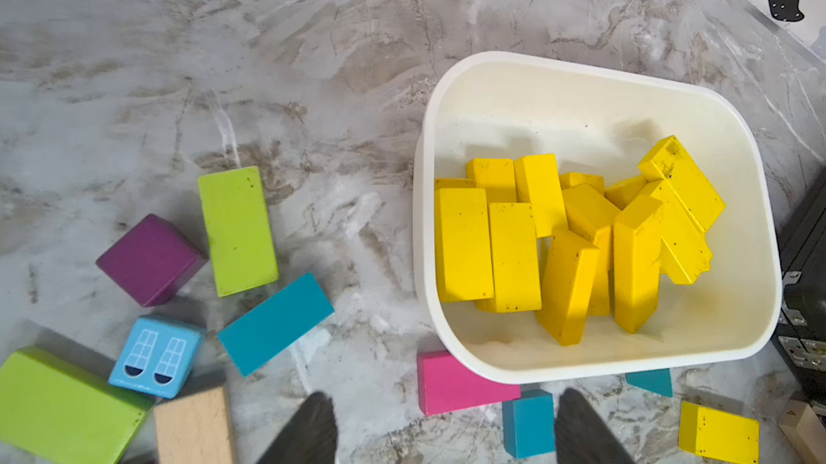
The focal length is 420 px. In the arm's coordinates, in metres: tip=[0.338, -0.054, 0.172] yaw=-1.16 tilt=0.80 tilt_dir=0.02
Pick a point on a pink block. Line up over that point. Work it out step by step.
Pink block: at (452, 388)
Spot straight below the gripper: (347, 339)
Offset right in the image ~ 0.058 m
Offset up in the image ~ -0.025 m
Image right, in the arm's axes = (cos(yaw), sin(yaw)) = (cos(-1.16), sin(-1.16)) = (0.399, -0.917)
Image up, in the arm's axes = (-sin(yaw), cos(yaw)) = (0.917, 0.399)
Move = offset right * image right + offset up * image up = 0.058 * (0.399, -0.917) + (-0.025) * (0.917, 0.399) = (0.000, -0.063) m
Target = tip + move = (0.338, -0.054) + (0.000, -0.063) = (0.338, -0.117) m
Length of the move = sqrt(0.000**2 + (-0.063)**2) = 0.063 m
Already lined up (within 0.02 m)? 0.063 >= 0.02, so no
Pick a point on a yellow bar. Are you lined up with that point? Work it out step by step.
Yellow bar: at (511, 216)
Spot straight below the gripper: (347, 339)
Offset right in the image ~ 0.086 m
Offset up in the image ~ 0.064 m
Image right, in the arm's axes = (cos(yaw), sin(yaw)) = (cos(-1.16), sin(-1.16)) = (0.399, -0.917)
Image up, in the arm's axes = (-sin(yaw), cos(yaw)) = (0.917, 0.399)
Move = offset right * image right + offset up * image up = 0.086 * (0.399, -0.917) + 0.064 * (0.917, 0.399) = (0.093, -0.053) m
Target = tip + move = (0.338, -0.054) + (0.093, -0.053) = (0.431, -0.107) m
Length of the move = sqrt(0.093**2 + (-0.053)**2) = 0.107 m
Lined up (within 0.02 m)? 0.107 >= 0.02, so no
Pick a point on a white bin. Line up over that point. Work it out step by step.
White bin: at (511, 106)
Spot straight below the gripper: (347, 339)
Offset right in the image ~ 0.096 m
Offset up in the image ~ 0.136 m
Image right, in the arm's axes = (cos(yaw), sin(yaw)) = (cos(-1.16), sin(-1.16)) = (0.399, -0.917)
Image up, in the arm's axes = (-sin(yaw), cos(yaw)) = (0.917, 0.399)
Move = offset right * image right + offset up * image up = 0.096 * (0.399, -0.917) + 0.136 * (0.917, 0.399) = (0.163, -0.034) m
Target = tip + move = (0.338, -0.054) + (0.163, -0.034) = (0.501, -0.088) m
Length of the move = sqrt(0.163**2 + (-0.034)**2) = 0.167 m
Already lined up (within 0.02 m)? 0.167 >= 0.02, so no
